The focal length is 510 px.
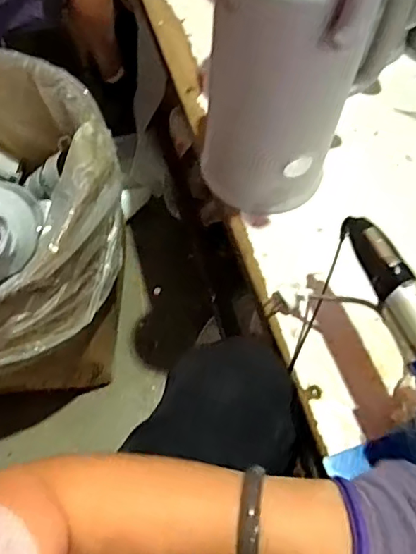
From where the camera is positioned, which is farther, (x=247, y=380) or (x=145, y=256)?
(x=145, y=256)

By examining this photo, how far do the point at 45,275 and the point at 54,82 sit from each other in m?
0.39

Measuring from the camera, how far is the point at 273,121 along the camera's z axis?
0.57 m

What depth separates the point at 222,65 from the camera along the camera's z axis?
1.771 feet

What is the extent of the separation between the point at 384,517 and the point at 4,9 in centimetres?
110.7

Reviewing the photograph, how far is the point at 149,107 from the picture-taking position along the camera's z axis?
133.7 cm

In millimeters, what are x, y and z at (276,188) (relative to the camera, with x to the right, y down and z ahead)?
(86, -114, 634)

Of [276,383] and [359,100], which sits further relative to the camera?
[359,100]

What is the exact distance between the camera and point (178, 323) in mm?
1323

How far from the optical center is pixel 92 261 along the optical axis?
0.88m

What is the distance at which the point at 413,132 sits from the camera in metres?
0.76

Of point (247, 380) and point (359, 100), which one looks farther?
point (359, 100)

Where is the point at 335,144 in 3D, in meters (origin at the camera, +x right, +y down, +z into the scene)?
(0.188, -0.198, 0.741)

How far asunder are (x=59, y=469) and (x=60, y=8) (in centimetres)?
102.4

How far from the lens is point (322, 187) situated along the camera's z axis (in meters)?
0.71

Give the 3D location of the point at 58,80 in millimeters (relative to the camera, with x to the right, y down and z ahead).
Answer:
(-275, -363, 897)

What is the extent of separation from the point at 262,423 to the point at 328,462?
0.08 m

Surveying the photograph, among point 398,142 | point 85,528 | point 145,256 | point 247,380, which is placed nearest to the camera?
point 85,528

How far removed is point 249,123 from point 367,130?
0.847 ft

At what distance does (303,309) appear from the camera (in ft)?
2.06

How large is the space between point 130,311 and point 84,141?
565mm

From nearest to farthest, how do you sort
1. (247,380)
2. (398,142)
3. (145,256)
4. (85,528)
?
(85,528)
(247,380)
(398,142)
(145,256)

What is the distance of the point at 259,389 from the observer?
54.2cm
